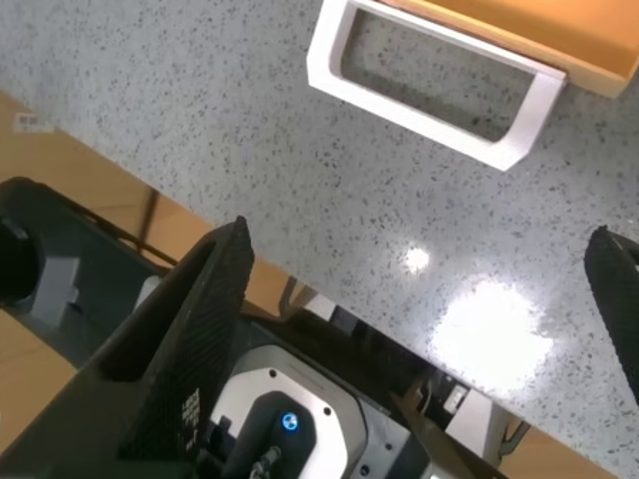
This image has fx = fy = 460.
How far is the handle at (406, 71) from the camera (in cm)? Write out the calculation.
Physical size ≈ 14.5 cm
Endpoints: (314, 36), (542, 124)
Size in pixels = √((542 − 314)² + (124 − 36)²) = 244 px
Depth = focal length × physical size / size in pixels = 460 × 14.5 / 244 = 27.3 cm
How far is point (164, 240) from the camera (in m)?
1.45
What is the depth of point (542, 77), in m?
0.24
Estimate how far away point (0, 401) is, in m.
1.21
